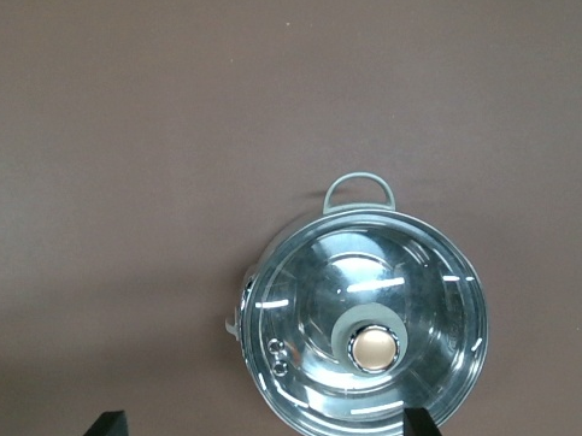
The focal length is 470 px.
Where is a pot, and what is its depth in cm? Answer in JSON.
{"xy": [364, 340], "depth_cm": 41.0}
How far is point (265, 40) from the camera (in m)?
0.561
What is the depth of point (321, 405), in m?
0.491
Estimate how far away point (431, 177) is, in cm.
57.5
